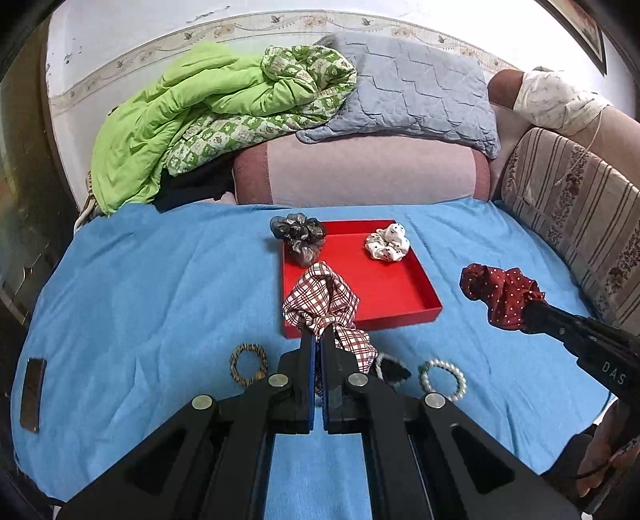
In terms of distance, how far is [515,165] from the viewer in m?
0.549

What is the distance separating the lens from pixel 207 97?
48.1 centimetres

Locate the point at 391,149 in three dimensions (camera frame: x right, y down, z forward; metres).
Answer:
(0.196, -0.315, 0.585)

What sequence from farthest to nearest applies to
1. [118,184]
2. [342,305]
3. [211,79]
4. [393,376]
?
1. [118,184]
2. [211,79]
3. [393,376]
4. [342,305]

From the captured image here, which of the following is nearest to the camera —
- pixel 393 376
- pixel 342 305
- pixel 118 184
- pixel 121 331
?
pixel 342 305

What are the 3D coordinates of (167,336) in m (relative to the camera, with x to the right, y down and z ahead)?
(-0.230, 0.106, 0.313)

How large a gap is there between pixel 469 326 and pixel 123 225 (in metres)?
0.794

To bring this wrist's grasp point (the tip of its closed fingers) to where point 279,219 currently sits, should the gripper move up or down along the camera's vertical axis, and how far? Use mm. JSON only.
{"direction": "up", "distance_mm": 122}

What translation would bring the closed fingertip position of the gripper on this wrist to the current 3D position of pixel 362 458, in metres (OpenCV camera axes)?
(0.049, 0.178, 0.078)

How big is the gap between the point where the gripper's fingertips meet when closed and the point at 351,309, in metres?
0.022

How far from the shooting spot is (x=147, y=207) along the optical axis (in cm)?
53.4

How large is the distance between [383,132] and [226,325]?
599mm

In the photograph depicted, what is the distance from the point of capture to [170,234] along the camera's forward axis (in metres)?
0.492

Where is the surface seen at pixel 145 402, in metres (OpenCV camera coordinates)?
(-0.232, 0.181, 0.230)

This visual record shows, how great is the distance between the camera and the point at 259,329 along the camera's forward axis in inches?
13.47

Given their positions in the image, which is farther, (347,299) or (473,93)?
(473,93)

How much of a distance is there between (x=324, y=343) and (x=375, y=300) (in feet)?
0.968

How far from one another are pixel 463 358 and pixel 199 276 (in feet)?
1.517

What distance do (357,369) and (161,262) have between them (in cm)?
47.9

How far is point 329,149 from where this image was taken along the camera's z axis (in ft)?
1.866

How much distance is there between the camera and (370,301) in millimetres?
385

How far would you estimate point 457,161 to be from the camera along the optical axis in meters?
0.606

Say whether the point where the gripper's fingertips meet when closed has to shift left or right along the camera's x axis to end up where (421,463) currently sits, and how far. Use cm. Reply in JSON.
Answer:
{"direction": "right", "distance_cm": 3.2}

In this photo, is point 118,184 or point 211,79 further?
point 118,184

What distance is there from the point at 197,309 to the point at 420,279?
376 millimetres

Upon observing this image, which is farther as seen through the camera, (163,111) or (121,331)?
(163,111)

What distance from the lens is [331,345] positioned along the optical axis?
0.340 feet
